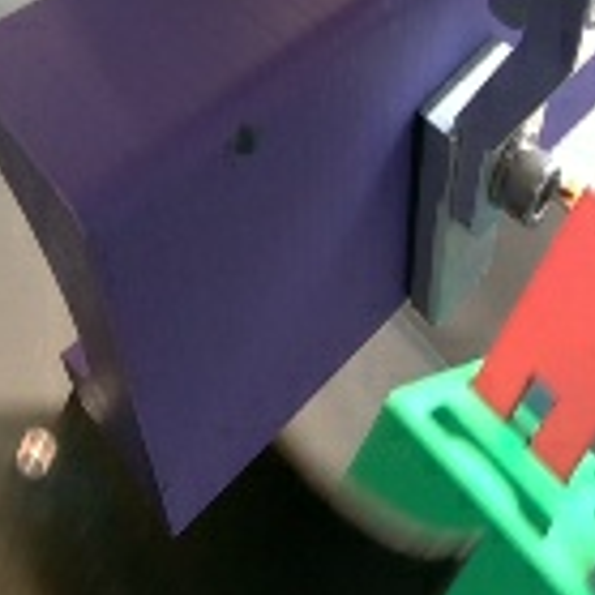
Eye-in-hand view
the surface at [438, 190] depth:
123 millimetres
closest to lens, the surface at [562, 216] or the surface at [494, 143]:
the surface at [494, 143]
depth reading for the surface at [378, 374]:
456 millimetres
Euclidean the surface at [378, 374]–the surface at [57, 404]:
265 millimetres
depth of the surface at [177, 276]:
97 millimetres
